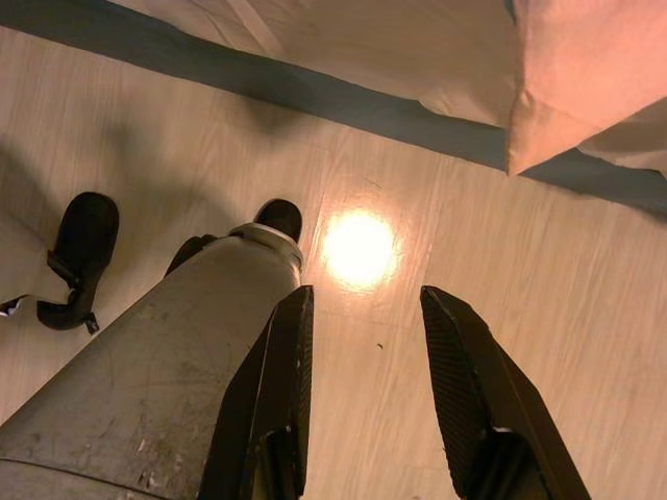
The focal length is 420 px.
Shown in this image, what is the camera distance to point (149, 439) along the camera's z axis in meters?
0.10

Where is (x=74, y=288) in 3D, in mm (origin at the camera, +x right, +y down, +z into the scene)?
(-333, 56, 552)

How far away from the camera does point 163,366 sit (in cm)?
11.4

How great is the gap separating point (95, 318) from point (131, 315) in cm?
56.0

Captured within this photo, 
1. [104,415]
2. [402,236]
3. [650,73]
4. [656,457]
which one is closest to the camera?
[104,415]

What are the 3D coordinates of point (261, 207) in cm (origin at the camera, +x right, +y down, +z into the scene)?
(-10.0, -5.4, 61.6)

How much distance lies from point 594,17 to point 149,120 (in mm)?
573

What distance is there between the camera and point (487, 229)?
25.76 inches

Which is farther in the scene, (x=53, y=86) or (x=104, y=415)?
(x=53, y=86)

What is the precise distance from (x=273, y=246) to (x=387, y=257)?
395 millimetres

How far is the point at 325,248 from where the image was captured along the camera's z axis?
63.4cm

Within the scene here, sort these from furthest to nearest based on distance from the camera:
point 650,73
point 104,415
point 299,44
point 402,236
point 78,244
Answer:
point 402,236
point 78,244
point 299,44
point 650,73
point 104,415

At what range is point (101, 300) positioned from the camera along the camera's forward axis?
0.61m

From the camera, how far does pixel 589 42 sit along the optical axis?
14.1 cm

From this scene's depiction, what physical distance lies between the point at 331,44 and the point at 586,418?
2.477ft

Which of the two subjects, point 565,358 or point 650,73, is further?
point 565,358

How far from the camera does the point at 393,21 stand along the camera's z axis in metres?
0.28

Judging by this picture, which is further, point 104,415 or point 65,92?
point 65,92

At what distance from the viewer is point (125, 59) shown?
56.6 centimetres

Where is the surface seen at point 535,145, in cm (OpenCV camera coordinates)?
(8.5, -4.1, 17.3)

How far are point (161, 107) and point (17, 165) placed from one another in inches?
8.39

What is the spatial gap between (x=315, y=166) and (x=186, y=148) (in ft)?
0.60

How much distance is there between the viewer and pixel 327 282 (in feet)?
2.11
